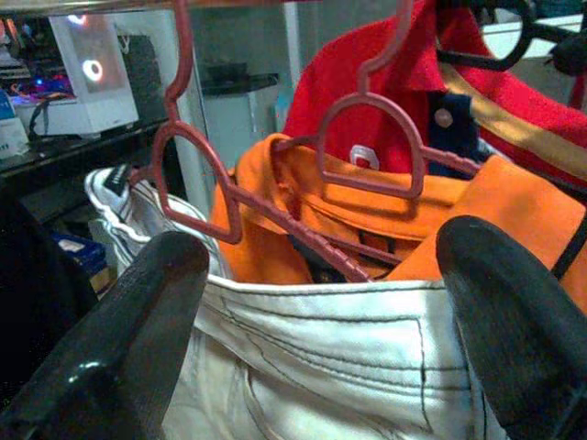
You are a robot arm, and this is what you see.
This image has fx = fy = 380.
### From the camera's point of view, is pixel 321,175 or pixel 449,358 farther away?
pixel 321,175

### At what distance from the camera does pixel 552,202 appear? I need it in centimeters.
14.9

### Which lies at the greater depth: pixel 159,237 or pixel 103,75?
pixel 103,75

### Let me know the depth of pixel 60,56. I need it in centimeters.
100.8

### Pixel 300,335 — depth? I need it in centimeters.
12.6

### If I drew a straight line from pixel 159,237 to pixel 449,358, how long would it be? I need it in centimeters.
8.3

